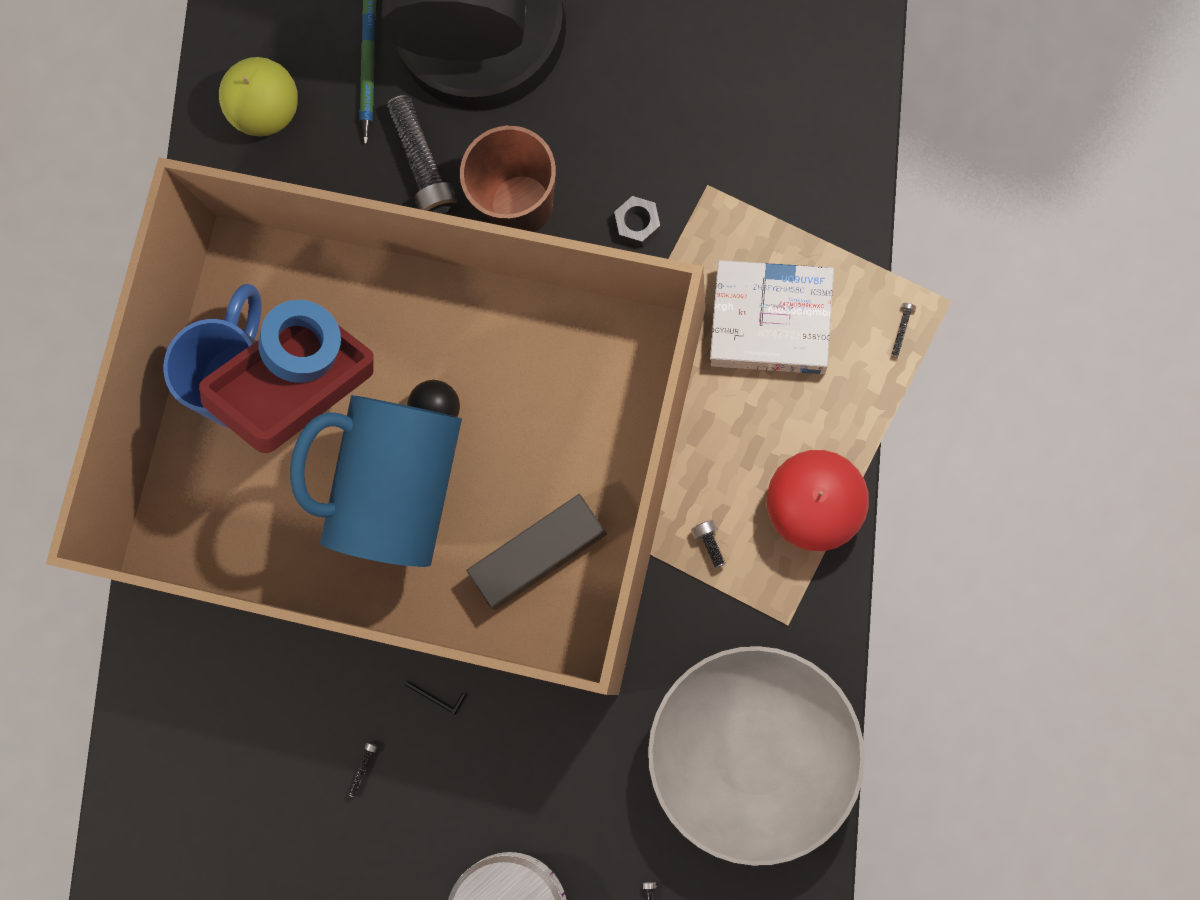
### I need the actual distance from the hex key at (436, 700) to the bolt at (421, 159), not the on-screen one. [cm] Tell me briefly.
Estimated: 41.4 cm.

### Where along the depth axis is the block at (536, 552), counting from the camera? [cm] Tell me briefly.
114.7 cm, roughly.

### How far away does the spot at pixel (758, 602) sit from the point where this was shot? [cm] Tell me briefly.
About 115.9 cm from the camera.

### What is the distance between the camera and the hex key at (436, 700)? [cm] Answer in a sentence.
The camera is 116.5 cm from the hex key at (436, 700).

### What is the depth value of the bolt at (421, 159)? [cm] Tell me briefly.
Roughly 121.0 cm from the viewpoint.

